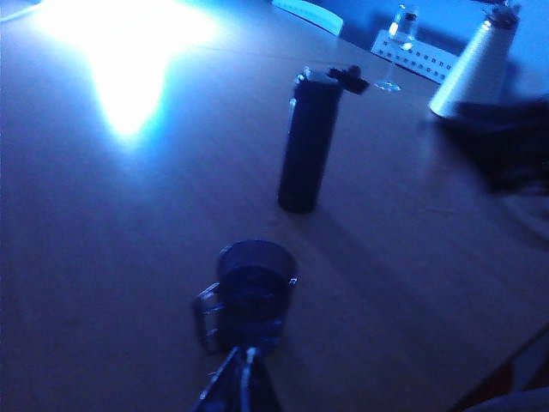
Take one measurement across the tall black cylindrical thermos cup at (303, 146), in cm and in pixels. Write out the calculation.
Actual size ≈ 22.0 cm
Edge pixels: (279, 204), (336, 70)
Size in the image = √((336 - 279)² + (204 - 70)²) = 146 px
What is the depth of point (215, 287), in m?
0.381
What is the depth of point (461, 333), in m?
0.468
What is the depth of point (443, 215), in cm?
66.5
